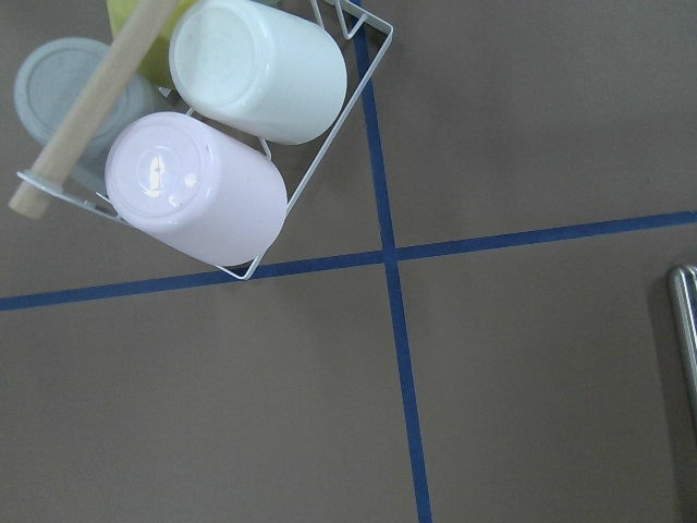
the spot at pixel (68, 109) distance from lens (cm)	23.2
depth of the spot at pixel (365, 339) (cm)	38.7
the spot at pixel (493, 138) distance from viewpoint (cm)	39.8
depth of the spot at pixel (663, 294) (cm)	38.7
